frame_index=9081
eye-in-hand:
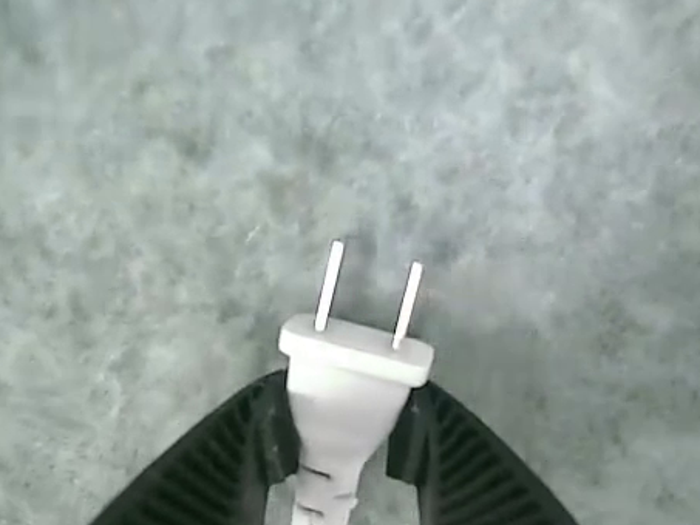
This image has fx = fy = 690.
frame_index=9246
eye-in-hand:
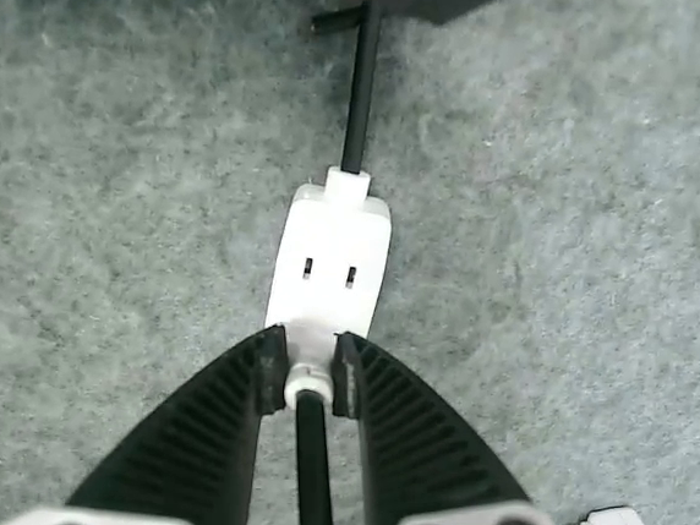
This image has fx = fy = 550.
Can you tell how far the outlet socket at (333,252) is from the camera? 0.146 m
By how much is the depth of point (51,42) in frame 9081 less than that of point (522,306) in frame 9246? 0.076 m
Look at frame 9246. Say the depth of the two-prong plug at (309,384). 0.117 m
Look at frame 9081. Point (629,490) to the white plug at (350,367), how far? 0.068 m
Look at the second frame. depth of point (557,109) 0.154 m
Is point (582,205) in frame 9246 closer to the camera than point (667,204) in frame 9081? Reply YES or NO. NO
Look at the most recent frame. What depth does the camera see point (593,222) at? 0.171 m
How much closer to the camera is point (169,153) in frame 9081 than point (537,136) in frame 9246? 0.044 m
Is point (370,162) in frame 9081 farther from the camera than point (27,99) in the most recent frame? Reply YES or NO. NO
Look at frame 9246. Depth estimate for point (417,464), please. 0.089 m
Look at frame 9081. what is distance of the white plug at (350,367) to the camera 0.112 m
